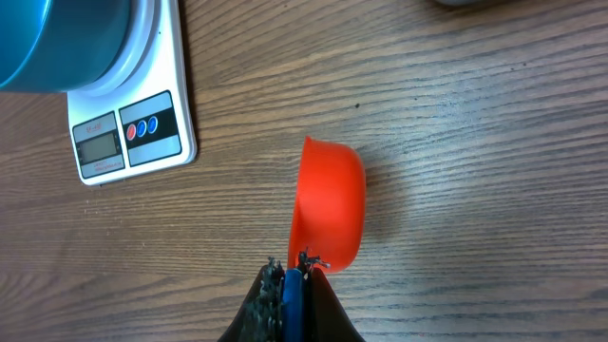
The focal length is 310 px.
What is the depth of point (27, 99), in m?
0.395
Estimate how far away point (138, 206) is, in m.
0.302
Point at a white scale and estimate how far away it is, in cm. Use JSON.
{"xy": [131, 132], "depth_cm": 28.1}
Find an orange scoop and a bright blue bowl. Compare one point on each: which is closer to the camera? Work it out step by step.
Orange scoop: at (330, 193), depth ≈ 13.4 cm
Bright blue bowl: at (62, 34), depth ≈ 20.6 cm
Depths: 13.4 < 20.6
Closer to the camera: orange scoop
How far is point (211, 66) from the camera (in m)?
0.269
